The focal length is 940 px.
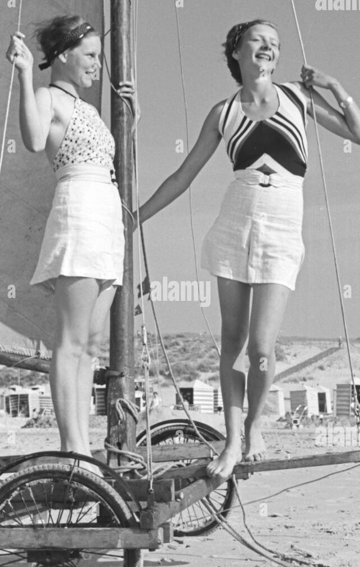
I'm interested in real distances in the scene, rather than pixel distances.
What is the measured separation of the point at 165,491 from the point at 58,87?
66.3 inches

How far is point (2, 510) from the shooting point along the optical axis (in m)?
3.20

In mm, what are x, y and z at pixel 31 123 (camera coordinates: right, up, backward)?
(-556, 596, -3544)

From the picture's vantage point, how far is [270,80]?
4046mm

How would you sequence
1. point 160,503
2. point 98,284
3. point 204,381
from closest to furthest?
point 160,503
point 98,284
point 204,381

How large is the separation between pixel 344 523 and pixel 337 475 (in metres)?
2.38

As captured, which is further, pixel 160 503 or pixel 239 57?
pixel 239 57

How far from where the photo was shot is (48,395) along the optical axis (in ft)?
72.8

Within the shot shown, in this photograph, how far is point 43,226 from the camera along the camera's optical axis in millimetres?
4999

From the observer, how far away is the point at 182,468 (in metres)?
4.06

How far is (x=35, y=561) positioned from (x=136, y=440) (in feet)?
5.49

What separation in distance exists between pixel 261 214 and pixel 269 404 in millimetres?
16804

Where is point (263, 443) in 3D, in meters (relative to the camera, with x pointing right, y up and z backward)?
(0.36, -0.70, -4.08)

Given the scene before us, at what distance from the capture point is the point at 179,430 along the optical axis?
206 inches

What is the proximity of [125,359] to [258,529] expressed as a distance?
1539mm

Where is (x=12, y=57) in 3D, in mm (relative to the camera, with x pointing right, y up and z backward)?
(-608, 817, -3447)

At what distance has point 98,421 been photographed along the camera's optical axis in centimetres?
1750

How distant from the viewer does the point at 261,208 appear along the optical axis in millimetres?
3903

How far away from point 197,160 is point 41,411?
1620 centimetres

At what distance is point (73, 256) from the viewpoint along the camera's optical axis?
142 inches

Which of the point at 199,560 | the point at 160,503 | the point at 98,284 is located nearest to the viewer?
the point at 160,503

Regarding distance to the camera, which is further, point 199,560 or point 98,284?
point 199,560

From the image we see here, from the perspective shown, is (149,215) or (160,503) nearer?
(160,503)
